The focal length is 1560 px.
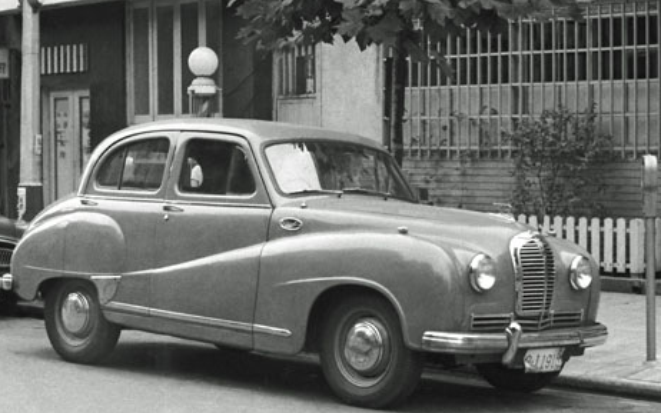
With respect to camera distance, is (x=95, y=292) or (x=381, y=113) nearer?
(x=95, y=292)

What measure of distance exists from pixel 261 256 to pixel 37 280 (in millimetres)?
2309

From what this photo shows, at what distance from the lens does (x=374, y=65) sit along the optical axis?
65.3 feet

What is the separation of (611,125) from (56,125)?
11636mm

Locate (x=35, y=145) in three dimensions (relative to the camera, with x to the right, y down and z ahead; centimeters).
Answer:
(-340, -71, 1794)

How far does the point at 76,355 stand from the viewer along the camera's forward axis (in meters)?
11.6

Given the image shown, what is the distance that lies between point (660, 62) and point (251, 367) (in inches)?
278

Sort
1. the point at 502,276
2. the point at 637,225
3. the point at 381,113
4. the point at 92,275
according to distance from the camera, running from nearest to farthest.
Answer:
the point at 502,276
the point at 92,275
the point at 637,225
the point at 381,113

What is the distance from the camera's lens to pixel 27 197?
56.8 ft

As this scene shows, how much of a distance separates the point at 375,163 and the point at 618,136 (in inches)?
259

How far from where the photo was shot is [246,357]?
1226 centimetres

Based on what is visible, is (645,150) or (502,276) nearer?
(502,276)

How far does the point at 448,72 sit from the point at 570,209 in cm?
422

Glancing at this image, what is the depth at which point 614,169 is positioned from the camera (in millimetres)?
17063

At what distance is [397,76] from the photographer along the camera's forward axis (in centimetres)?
1364

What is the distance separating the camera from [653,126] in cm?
1684

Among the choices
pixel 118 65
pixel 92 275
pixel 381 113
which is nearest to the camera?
pixel 92 275

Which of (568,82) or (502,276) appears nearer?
(502,276)

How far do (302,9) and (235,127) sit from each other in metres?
2.21

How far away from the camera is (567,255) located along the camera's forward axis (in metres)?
10.0

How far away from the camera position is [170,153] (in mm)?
11192

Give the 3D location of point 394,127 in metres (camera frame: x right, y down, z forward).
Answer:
(0.57, -0.71, 13.94)

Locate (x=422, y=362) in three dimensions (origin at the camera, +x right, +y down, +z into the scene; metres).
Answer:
(0.56, 0.95, 9.52)
